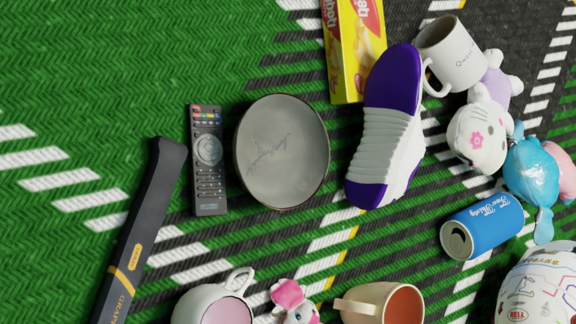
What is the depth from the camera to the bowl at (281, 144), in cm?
98.0
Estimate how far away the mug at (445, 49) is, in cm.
120.9
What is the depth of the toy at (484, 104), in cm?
126.0
